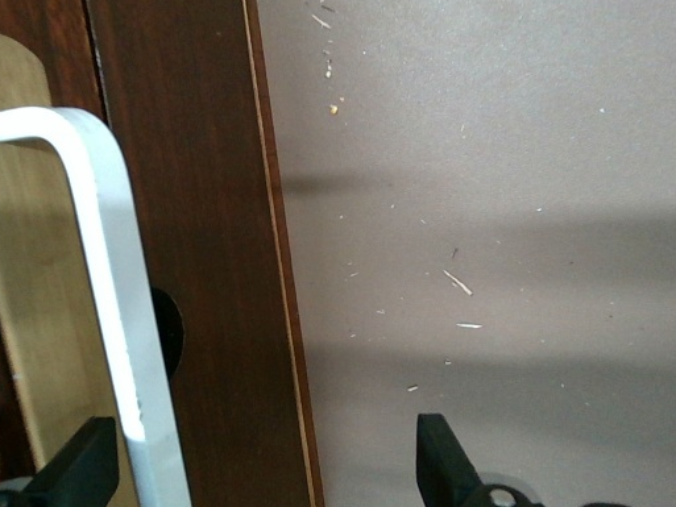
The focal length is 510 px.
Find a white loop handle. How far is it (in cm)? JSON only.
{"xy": [120, 303], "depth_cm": 12.7}
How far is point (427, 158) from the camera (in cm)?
23.9
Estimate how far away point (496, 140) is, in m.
0.224
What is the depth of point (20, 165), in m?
0.136
